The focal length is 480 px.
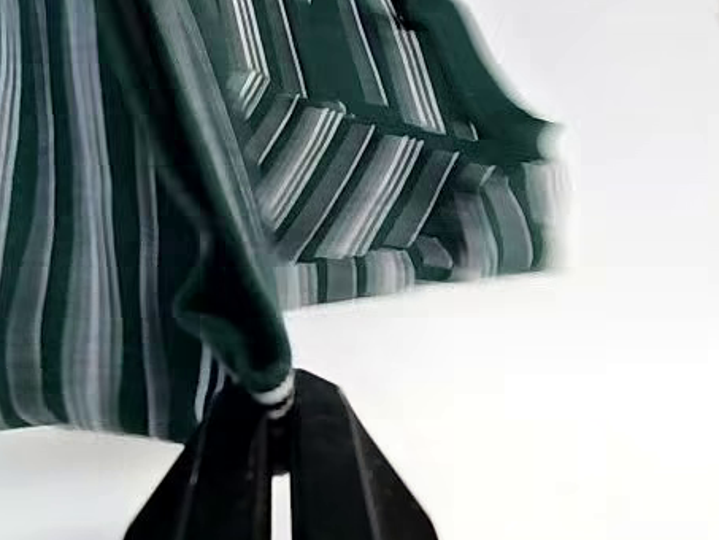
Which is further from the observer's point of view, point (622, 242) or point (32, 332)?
point (622, 242)

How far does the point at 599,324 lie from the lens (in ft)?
0.742

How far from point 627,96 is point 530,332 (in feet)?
0.487

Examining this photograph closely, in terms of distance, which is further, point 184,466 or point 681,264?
point 681,264

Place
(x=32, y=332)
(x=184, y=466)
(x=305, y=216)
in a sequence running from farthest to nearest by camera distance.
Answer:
(x=305, y=216)
(x=32, y=332)
(x=184, y=466)

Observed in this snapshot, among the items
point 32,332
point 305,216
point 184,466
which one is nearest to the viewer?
point 184,466

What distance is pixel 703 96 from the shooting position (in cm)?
29.8

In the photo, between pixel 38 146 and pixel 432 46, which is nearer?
pixel 38 146

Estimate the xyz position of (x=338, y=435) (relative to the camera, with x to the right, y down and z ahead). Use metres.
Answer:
(-0.003, 0.025, 0.070)

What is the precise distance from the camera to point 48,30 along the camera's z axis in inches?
8.13

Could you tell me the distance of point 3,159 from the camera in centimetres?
18.3

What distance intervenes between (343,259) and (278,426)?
136 millimetres

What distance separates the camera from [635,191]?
0.848 feet

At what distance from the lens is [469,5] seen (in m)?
0.286

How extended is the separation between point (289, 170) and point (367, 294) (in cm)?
6.6

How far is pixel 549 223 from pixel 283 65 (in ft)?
0.478

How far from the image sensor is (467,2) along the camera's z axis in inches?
11.30

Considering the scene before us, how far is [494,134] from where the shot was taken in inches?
10.00

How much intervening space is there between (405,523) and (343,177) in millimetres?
178

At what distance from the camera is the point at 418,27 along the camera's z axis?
0.269 metres

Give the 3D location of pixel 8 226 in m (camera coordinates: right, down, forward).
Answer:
(-0.134, -0.017, 0.173)

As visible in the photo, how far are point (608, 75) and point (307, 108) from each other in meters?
0.166

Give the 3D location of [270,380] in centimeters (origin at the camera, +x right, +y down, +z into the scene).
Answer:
(-1.5, 1.8, 7.8)
